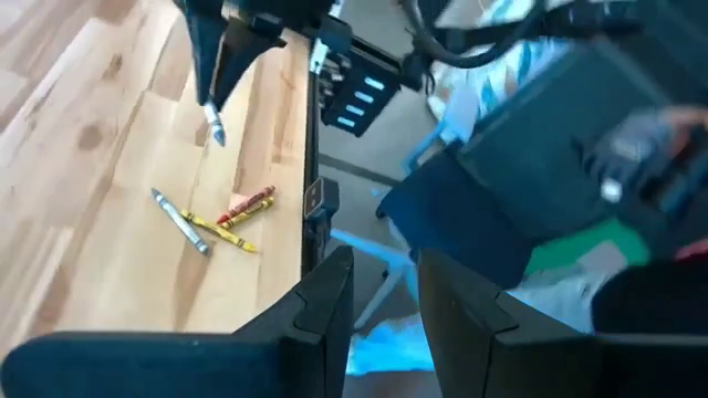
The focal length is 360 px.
If a vertical line through the gripper splits the frame and I delete the piece lacking the red crayon at (269, 189), is it the right or left piece that gets deleted?
Right.
Does the left side of the frame lie nearer to the yellow crayon at (188, 215) than the right side does?
Yes.
If this photo were rotated 180 degrees, would the yellow crayon at (188, 215) end up left of centre?
No.
